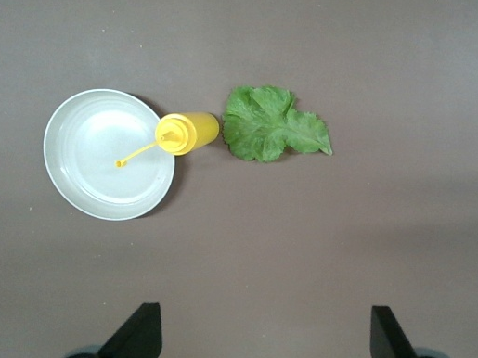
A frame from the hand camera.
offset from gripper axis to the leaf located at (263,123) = 30 millimetres left, 104 millimetres up
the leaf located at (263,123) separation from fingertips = 400 millimetres
